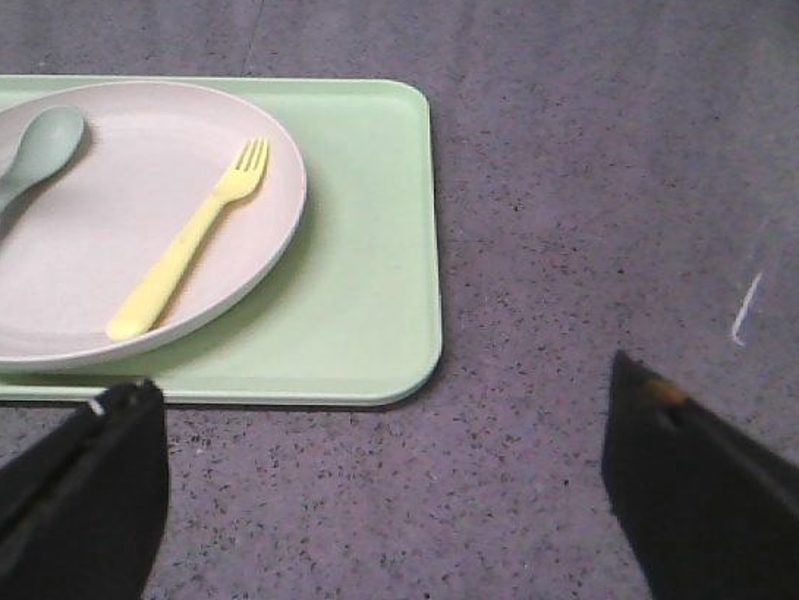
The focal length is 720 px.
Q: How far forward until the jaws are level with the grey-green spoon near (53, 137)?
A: About 34.4 cm along the axis.
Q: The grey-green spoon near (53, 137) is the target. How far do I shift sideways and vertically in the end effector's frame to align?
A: The in-plane displacement from the gripper axis to the grey-green spoon near (53, 137) amounts to 20.0 cm left and 3.3 cm down.
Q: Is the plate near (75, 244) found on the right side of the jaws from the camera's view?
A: no
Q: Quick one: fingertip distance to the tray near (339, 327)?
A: Looks like 24.0 cm.
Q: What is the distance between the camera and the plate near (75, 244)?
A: The camera is 40.3 cm from the plate near (75, 244).
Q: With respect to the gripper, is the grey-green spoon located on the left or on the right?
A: Looks like left.
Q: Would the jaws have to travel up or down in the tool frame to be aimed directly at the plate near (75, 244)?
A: In gripper coordinates, the vertical direction toward the plate near (75, 244) is down.
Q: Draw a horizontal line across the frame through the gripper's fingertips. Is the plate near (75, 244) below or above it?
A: The plate near (75, 244) appears above the gripper's fingertips in the frame.
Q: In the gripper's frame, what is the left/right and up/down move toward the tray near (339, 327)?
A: Aligning the claw with the tray near (339, 327) in the gripper's own frame takes 1.8 cm left and 9.9 cm down.
